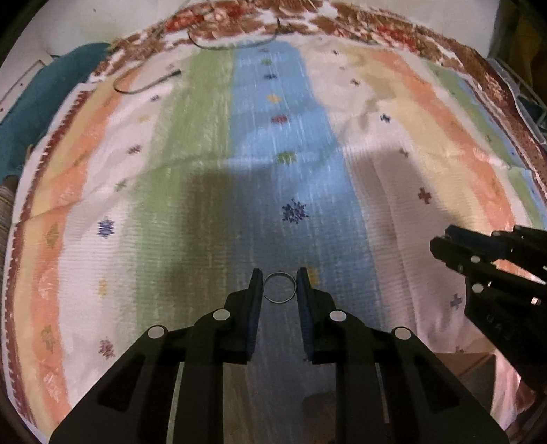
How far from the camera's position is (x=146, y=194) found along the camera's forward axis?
0.184 metres

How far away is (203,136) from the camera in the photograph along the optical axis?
0.219 meters

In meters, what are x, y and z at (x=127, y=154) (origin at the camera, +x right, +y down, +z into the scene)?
(-0.183, -0.084, 0.214)

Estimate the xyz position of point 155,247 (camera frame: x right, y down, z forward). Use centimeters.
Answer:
(-10.1, 2.2, 16.2)

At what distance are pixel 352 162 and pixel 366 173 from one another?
0.018 m

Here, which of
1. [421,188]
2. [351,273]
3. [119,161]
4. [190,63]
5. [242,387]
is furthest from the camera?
[190,63]

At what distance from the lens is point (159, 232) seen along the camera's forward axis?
0.550 feet

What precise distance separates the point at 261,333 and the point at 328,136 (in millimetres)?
200

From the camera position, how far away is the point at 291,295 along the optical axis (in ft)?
0.499

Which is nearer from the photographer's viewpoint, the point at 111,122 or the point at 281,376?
the point at 281,376

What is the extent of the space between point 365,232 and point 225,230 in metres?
0.117

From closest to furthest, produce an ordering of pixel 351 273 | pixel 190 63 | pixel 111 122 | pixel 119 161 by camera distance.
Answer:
pixel 351 273 → pixel 119 161 → pixel 111 122 → pixel 190 63

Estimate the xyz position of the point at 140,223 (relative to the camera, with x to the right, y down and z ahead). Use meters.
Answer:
(-0.122, 0.002, 0.170)

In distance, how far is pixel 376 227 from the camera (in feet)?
0.562

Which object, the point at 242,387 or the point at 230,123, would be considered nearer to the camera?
the point at 242,387

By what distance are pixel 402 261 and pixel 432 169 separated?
5.05 inches

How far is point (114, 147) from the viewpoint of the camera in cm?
22.2

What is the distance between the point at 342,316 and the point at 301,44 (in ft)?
1.617

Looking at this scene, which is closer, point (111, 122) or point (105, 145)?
point (105, 145)

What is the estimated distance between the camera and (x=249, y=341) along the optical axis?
0.070 m

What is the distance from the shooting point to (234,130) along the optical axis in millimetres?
221

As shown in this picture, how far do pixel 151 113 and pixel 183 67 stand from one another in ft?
0.477

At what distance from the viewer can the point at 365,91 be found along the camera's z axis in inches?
10.41
